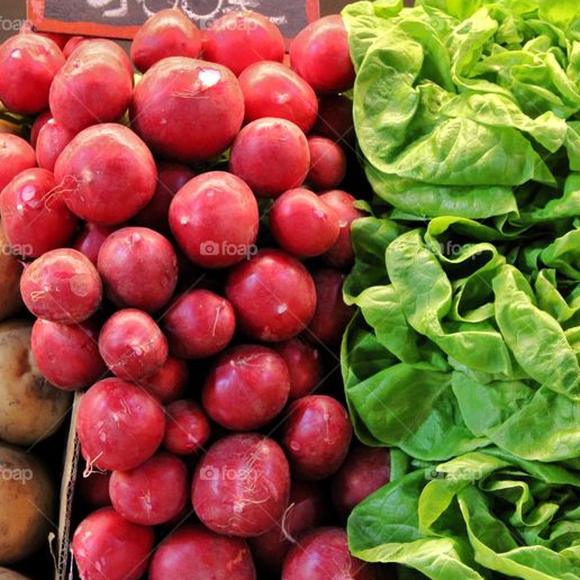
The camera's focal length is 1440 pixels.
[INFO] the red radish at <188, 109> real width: 5 centimetres
